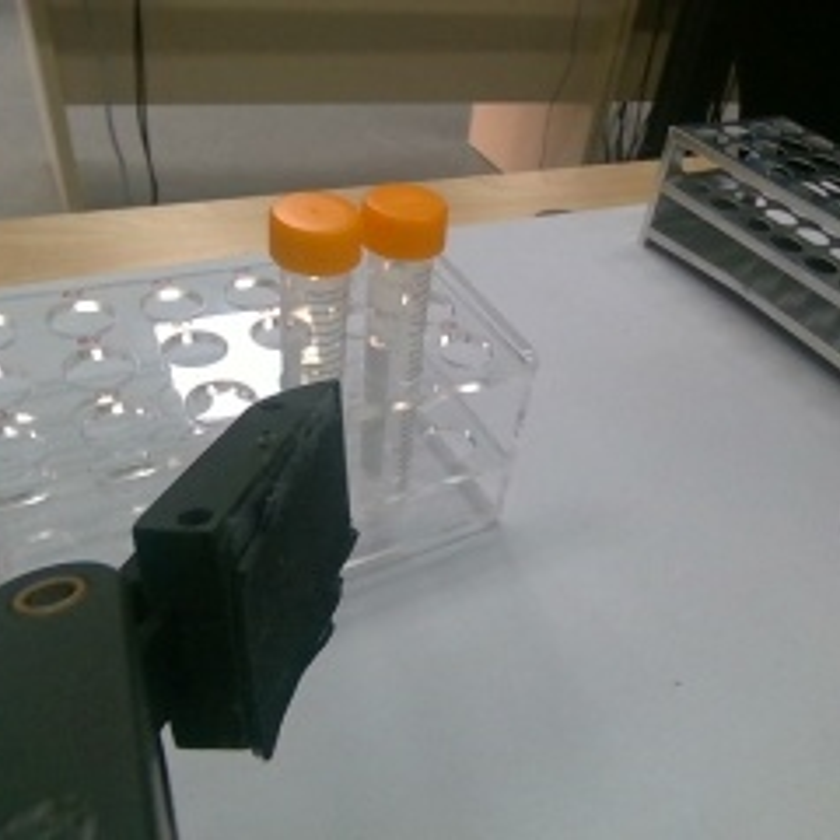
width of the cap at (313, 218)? 1.9cm.
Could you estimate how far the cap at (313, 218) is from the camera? 16.9cm.
